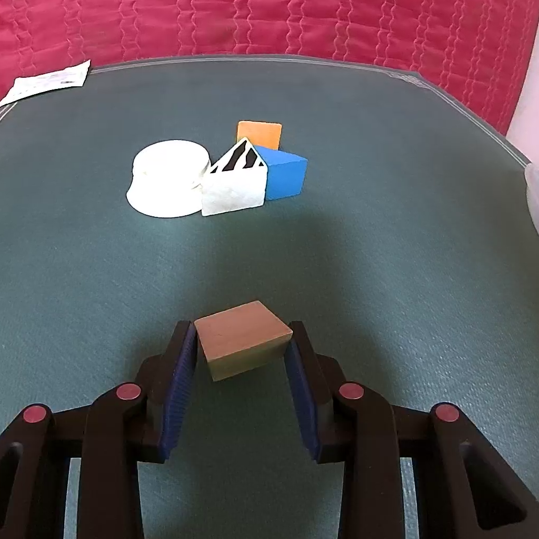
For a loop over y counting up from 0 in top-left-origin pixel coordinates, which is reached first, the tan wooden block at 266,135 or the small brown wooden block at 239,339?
The tan wooden block
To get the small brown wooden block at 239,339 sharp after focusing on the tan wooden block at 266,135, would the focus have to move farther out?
No
